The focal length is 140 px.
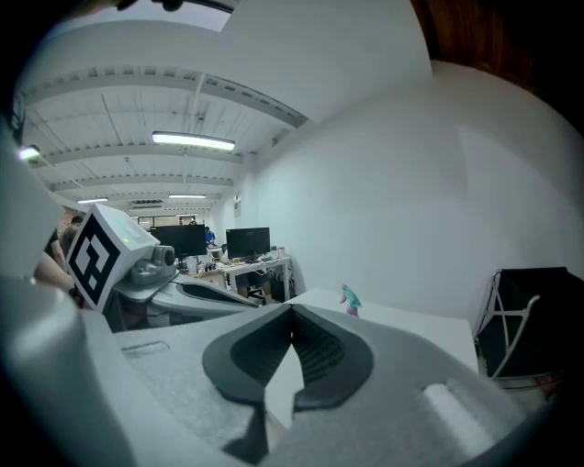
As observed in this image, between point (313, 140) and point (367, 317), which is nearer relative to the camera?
point (367, 317)

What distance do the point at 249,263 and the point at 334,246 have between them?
3.395ft

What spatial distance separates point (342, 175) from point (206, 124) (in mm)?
2203

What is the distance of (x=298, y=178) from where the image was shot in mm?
1851

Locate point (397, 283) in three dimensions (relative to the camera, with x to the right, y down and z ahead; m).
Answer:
(0.921, 0.435, 1.006)

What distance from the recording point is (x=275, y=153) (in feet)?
7.371

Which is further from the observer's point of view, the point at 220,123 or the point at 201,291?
the point at 220,123

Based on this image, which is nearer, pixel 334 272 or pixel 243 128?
pixel 334 272

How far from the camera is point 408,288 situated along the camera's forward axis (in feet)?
3.043

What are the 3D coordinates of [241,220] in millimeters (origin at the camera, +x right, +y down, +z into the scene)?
(-1101, -283, 2954)

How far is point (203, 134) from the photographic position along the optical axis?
186.5 cm

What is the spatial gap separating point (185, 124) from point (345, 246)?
9.436 feet

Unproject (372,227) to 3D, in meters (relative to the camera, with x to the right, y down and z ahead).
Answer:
(0.741, -0.052, 1.175)

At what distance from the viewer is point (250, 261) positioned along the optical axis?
1.727 meters

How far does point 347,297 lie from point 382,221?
3.398ft

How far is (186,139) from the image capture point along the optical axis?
4.601ft

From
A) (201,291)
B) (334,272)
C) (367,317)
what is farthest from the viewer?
(334,272)

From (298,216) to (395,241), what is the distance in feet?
4.005

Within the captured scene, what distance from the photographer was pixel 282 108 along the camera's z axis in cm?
160.4

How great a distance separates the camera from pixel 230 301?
0.156 m

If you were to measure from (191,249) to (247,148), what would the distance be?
230.7cm

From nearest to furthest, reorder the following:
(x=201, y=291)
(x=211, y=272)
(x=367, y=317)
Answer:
1. (x=201, y=291)
2. (x=367, y=317)
3. (x=211, y=272)

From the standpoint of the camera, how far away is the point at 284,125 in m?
1.752
